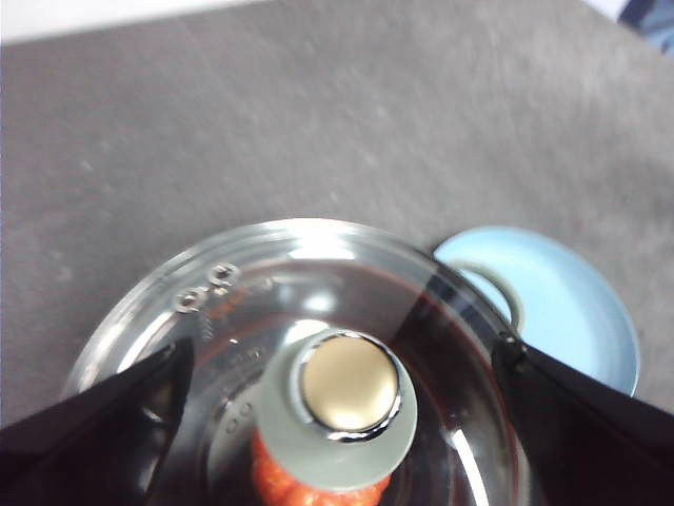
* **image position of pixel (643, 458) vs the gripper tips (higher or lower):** lower
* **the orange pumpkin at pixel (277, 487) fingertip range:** 4.4 inches
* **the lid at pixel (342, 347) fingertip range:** 2.5 inches
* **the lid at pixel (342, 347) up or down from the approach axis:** down
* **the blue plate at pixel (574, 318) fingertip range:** 15.2 inches
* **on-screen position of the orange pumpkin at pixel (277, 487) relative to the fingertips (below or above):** below
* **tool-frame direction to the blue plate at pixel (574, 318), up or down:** down
